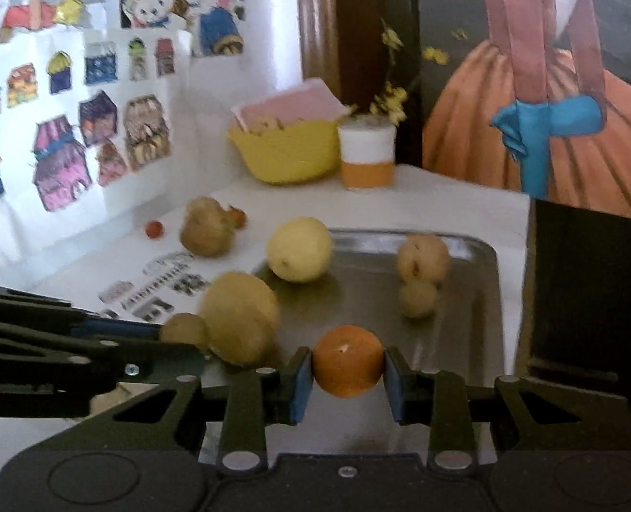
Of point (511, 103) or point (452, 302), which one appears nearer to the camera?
point (452, 302)

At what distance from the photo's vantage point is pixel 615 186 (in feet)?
1.87

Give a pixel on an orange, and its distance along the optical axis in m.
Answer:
(347, 361), 0.124 m

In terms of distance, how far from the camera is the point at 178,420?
0.219 feet

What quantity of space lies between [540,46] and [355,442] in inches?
30.56

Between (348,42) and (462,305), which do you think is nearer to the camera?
(462,305)

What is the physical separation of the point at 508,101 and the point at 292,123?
46.8cm

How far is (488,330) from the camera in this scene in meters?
0.21

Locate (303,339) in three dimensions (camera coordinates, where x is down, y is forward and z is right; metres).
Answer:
(0.058, 0.247, -0.009)

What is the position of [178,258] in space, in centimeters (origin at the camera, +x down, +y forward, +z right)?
(0.2, 38.3, -15.3)

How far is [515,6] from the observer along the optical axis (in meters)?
0.53

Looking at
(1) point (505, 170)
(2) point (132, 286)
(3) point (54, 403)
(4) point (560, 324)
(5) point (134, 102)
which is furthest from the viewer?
(4) point (560, 324)

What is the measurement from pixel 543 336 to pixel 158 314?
0.92m

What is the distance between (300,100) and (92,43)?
0.34 metres

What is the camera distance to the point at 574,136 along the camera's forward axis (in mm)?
583

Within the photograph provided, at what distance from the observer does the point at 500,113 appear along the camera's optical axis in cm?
65.7

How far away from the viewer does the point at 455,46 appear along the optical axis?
0.64 meters

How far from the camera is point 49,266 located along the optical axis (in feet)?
1.20
